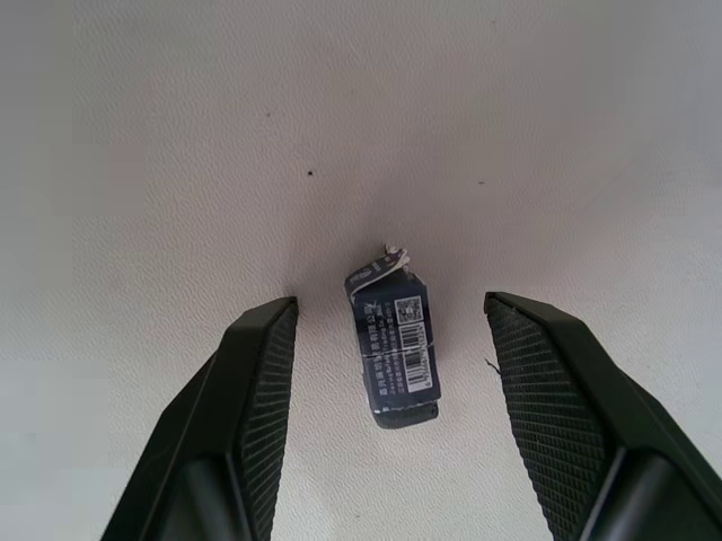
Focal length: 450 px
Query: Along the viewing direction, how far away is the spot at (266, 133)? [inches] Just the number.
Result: 3.8
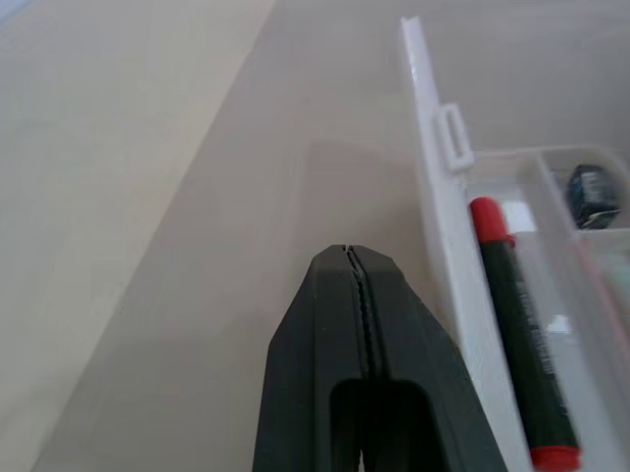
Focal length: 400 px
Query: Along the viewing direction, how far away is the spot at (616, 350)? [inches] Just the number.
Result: 5.3
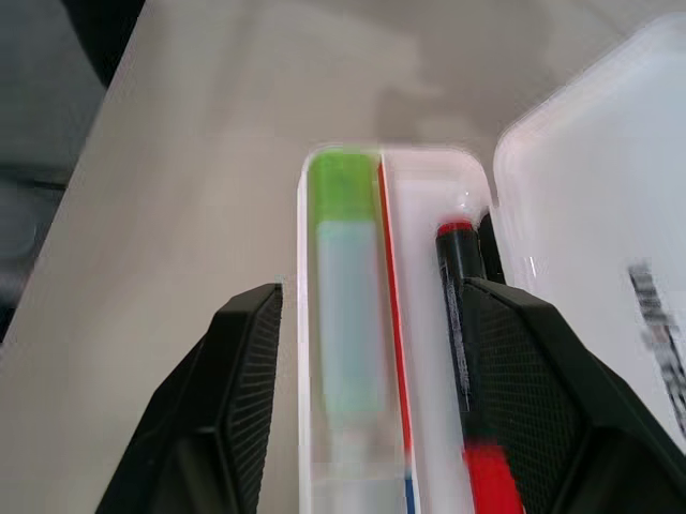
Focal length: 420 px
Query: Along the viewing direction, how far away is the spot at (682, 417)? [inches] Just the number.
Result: 5.5
